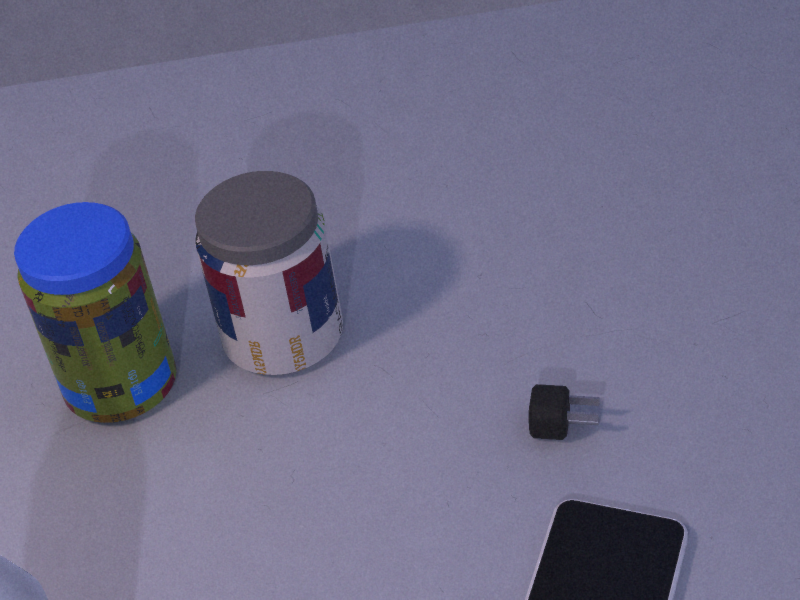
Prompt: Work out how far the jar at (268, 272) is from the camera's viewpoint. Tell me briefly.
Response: The jar at (268, 272) sits 91.5 centimetres from the camera.

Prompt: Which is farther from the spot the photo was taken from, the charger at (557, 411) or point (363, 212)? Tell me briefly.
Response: Between the charger at (557, 411) and point (363, 212), the more distant from the lens is point (363, 212).

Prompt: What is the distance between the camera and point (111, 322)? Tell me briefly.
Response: Point (111, 322) has a depth from the camera of 90.5 centimetres.

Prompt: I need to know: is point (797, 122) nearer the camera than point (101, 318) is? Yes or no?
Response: No.

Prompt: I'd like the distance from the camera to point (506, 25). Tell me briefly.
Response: The estimated depth of point (506, 25) from the camera is 123.7 centimetres.

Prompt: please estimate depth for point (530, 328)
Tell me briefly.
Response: The z-distance from the camera to point (530, 328) is 98.9 centimetres.

